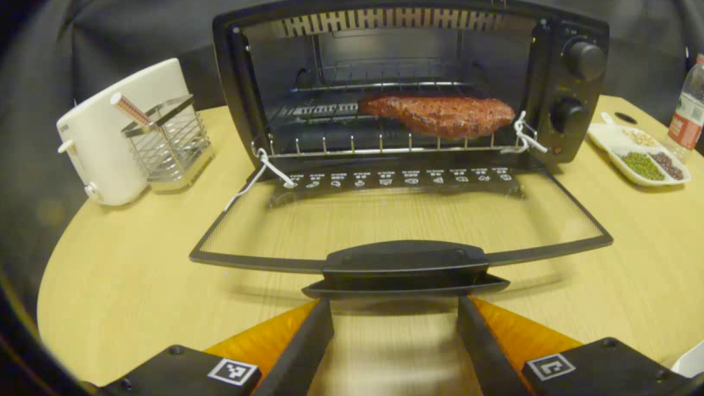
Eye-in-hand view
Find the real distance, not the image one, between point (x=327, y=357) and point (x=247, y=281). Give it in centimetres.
9.7 centimetres
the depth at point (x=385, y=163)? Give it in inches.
11.0 inches
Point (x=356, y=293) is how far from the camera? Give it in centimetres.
14.0 centimetres
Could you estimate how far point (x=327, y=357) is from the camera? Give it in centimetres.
15.3 centimetres
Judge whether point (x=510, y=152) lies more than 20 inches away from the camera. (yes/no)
No
